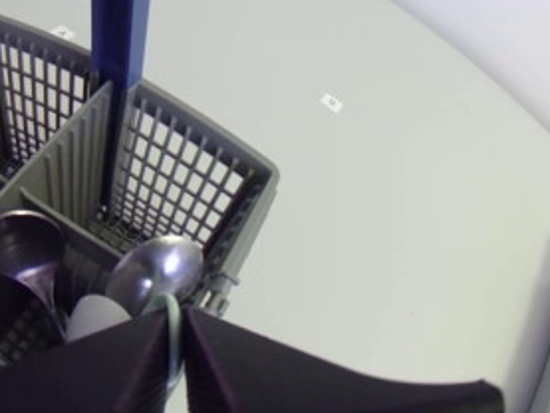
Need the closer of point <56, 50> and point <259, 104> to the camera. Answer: point <56, 50>
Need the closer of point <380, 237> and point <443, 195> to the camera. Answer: point <380, 237>
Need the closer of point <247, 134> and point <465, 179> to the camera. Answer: point <247, 134>
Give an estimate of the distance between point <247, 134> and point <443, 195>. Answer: ~18.5cm
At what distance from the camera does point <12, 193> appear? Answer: ~12.5cm
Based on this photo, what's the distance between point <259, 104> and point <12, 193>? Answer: ~25.0cm
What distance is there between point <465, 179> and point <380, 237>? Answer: ~14.0cm
